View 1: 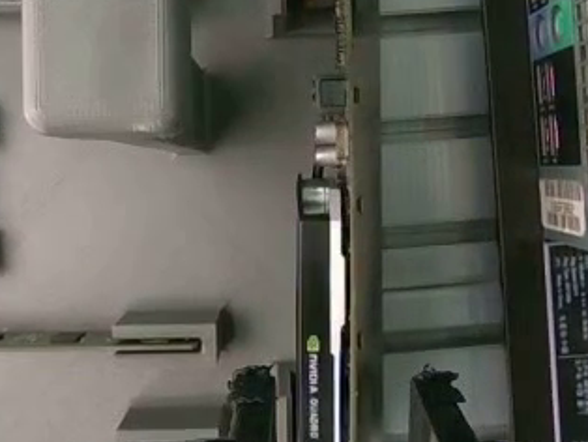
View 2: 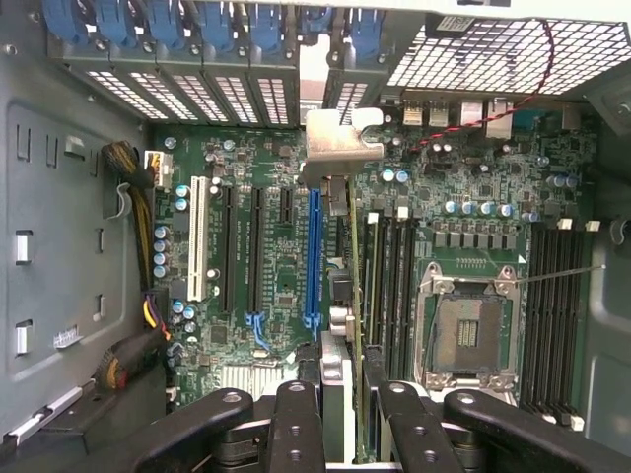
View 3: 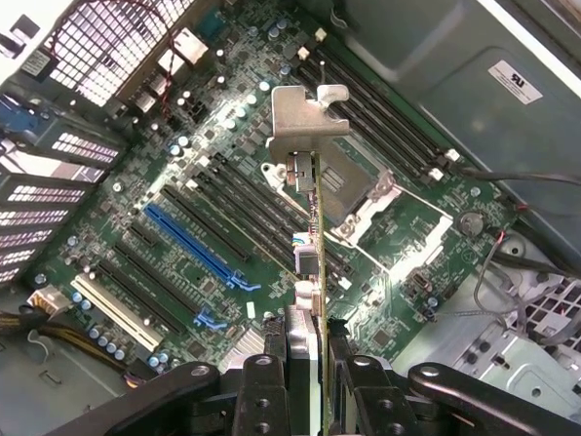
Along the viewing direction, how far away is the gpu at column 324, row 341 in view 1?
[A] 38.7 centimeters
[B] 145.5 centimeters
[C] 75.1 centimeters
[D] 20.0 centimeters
[D] 20.0 centimeters
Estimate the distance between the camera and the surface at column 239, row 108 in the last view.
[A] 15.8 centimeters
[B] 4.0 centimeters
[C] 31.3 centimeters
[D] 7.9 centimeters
[C] 31.3 centimeters
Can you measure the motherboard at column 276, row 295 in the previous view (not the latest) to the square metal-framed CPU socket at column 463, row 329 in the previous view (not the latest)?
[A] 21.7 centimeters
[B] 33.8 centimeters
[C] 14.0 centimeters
[C] 14.0 centimeters
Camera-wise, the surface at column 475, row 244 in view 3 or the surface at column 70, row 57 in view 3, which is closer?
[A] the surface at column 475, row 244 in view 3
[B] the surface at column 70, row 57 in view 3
[B] the surface at column 70, row 57 in view 3
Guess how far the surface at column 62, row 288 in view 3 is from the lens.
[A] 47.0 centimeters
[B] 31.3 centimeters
[B] 31.3 centimeters
